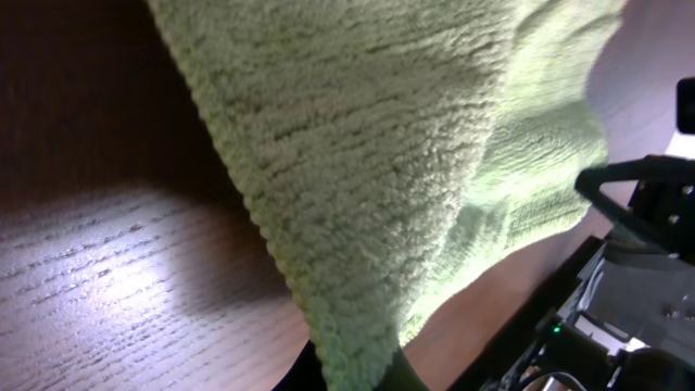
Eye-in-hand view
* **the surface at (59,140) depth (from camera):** 7.4 cm.
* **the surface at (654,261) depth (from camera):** 167.3 cm.
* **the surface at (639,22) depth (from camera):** 29.0 cm.
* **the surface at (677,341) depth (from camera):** 296.5 cm.
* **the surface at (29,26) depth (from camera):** 6.5 cm.
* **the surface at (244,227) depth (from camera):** 11.5 cm.
